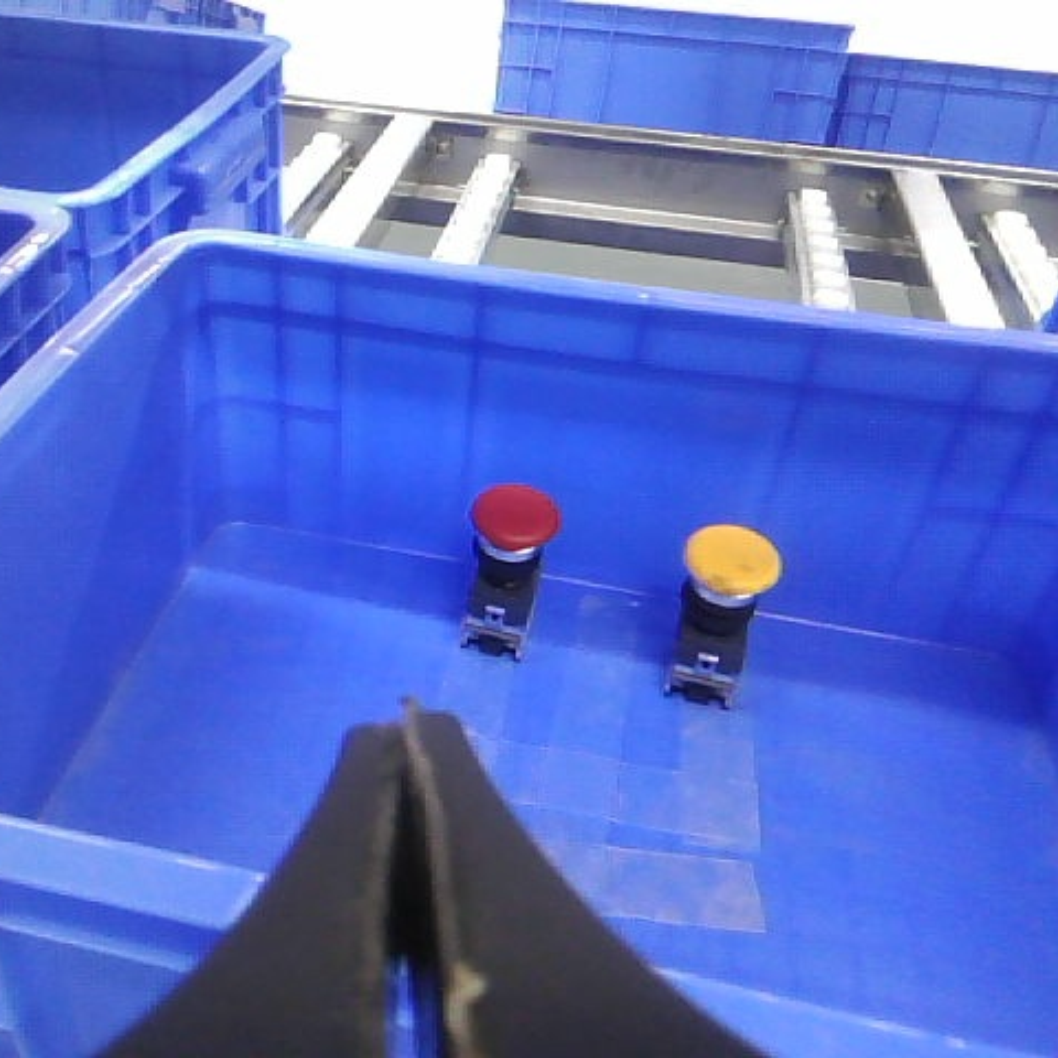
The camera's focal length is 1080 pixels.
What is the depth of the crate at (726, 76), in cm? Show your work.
Physical size ≈ 34.4 cm
Opposite edges: (500, 54), (839, 85)
Size in the image = sqrt((839 - 500)^2 + (85 - 54)^2) = 340 px
Distance from the camera = focal length * physical size / size in the image = 1080 * 34.4 / 340 = 109.3 cm
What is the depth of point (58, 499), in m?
0.39
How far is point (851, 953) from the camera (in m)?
0.38
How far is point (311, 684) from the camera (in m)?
0.46
